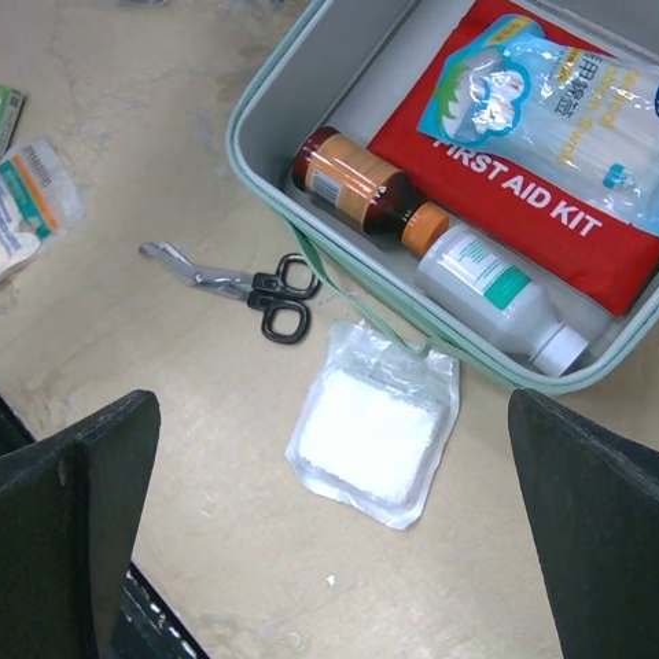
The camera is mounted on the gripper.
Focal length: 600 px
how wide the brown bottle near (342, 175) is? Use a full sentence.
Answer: In reality, the brown bottle near (342, 175) is 39 millimeters wide.
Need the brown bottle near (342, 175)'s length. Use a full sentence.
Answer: The object referred to as the brown bottle near (342, 175) is roughly 102 millimeters long.
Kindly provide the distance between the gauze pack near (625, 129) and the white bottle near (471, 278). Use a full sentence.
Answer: Measured point to point, the gauze pack near (625, 129) and the white bottle near (471, 278) are 122 millimeters apart.
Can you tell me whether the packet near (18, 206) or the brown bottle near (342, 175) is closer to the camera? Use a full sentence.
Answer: Of the packet near (18, 206) and the brown bottle near (342, 175), the shallower in depth is the brown bottle.
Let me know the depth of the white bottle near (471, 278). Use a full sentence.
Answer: The photo places the white bottle near (471, 278) at a depth of 329 millimeters.
